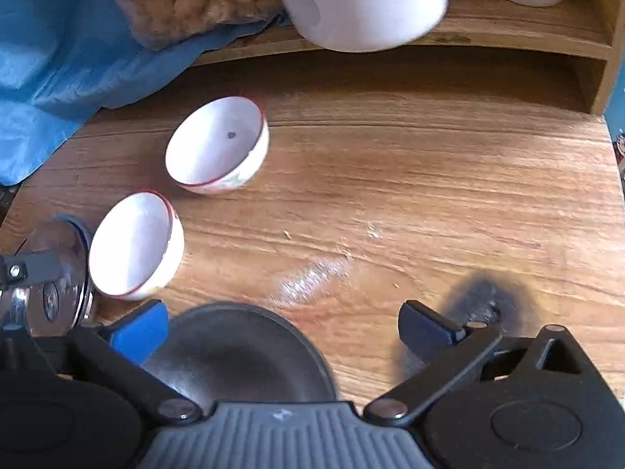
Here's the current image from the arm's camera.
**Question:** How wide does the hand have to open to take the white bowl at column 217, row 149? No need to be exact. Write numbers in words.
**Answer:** nine centimetres

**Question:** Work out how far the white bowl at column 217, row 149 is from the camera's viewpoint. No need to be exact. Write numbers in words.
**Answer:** thirty-one centimetres

